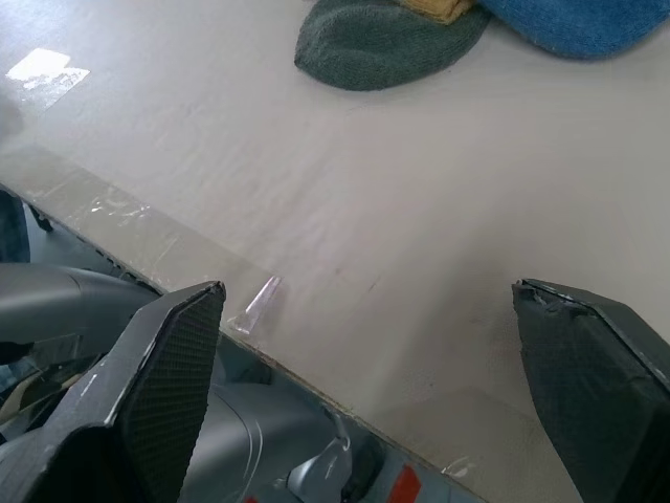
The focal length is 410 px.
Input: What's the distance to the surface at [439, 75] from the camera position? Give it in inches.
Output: 6.0 in
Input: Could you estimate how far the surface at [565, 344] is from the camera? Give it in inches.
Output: 3.0 in
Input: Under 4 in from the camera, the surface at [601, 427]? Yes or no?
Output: yes
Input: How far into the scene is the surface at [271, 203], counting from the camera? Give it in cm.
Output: 14.4 cm
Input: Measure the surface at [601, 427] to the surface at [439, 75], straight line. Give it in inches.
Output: 5.1 in
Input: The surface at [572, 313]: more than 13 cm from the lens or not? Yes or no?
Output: no
